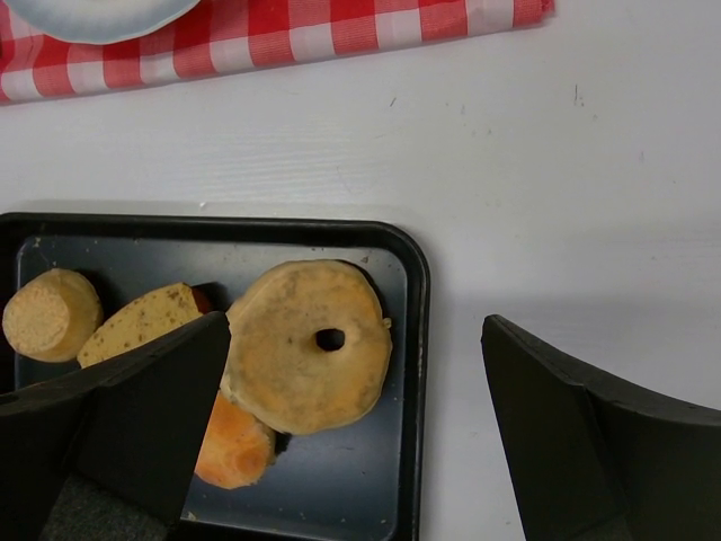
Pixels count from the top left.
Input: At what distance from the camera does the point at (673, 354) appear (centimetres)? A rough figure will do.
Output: 27
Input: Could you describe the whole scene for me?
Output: A dark tray of bread-like items sits on a white surface, seen from above. A checkered cloth with part of a pale dish on it lies along the top of the view. Two dark gripper fingers reach in from the lower left and lower right.
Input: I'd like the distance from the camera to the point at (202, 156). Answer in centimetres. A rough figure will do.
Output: 32
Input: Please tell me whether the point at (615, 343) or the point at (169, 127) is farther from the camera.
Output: point at (169, 127)
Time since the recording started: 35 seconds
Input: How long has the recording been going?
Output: 35 seconds
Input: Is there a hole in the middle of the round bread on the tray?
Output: Yes, the round bread has a hole in it.
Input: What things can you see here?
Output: I can see a dark baking tray holding a bagel and other bread-like pieces, a red and white checkered cloth, part of a pale dish, and two dark gripper fingers.
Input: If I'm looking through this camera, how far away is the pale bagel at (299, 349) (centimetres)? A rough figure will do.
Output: 27
